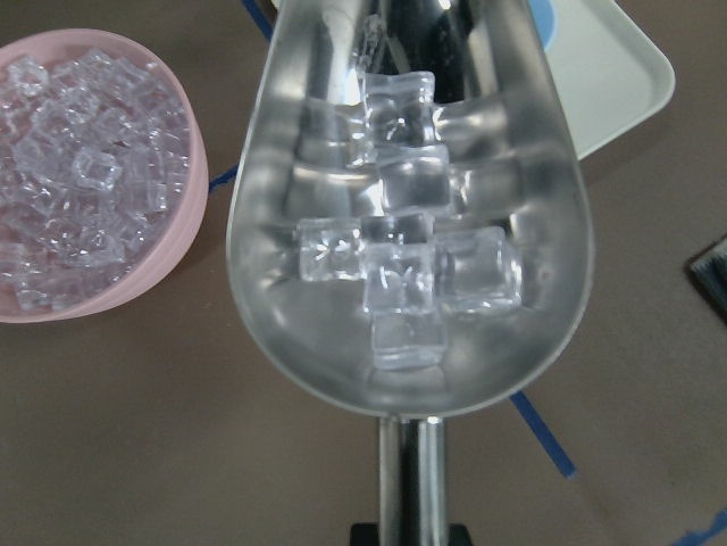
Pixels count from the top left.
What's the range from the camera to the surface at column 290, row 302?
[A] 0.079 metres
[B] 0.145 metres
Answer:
[B] 0.145 metres
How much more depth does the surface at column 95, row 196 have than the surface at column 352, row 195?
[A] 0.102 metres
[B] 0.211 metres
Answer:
[B] 0.211 metres
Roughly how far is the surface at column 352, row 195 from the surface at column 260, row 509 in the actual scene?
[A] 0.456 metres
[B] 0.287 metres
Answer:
[B] 0.287 metres
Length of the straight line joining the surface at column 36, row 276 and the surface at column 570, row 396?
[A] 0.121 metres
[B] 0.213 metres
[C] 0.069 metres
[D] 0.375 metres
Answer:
[D] 0.375 metres
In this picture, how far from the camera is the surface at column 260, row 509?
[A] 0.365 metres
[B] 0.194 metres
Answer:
[A] 0.365 metres
